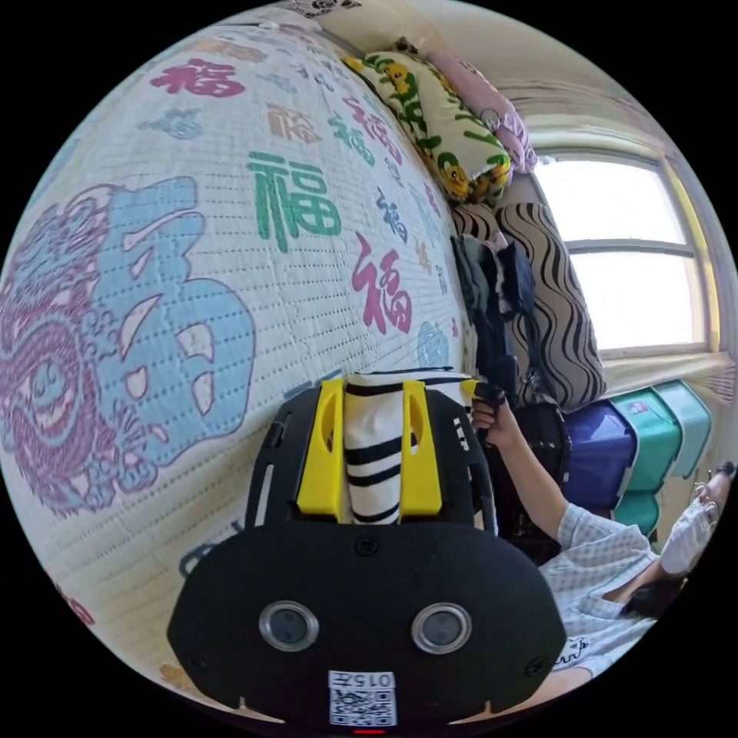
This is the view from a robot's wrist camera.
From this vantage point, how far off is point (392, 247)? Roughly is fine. 0.28 m from the camera.
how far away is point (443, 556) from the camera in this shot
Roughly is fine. I'd say 0.04 m.
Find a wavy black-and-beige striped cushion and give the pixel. (558, 307)
